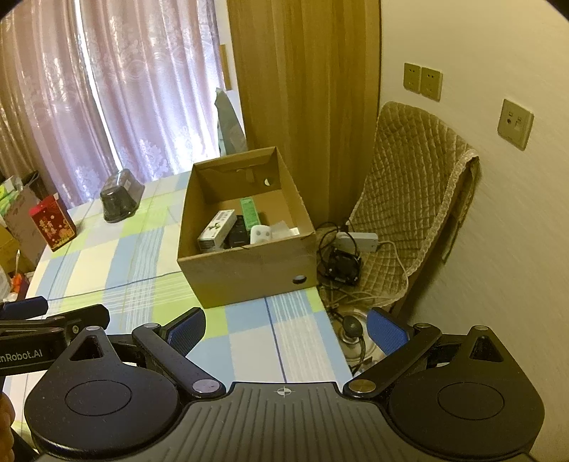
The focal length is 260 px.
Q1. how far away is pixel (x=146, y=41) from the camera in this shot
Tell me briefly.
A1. 102.6 centimeters.

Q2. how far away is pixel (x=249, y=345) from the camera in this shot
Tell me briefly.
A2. 40.0 centimeters.

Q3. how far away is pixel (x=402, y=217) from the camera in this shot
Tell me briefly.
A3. 77.2 centimeters.

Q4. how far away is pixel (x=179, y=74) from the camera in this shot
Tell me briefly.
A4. 122.8 centimeters.

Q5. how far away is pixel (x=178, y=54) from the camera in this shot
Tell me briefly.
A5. 113.9 centimeters.

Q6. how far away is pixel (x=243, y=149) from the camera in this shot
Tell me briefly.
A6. 71.9 centimeters.

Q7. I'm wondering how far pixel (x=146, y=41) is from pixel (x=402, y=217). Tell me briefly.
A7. Straight line: 160.7 centimeters.

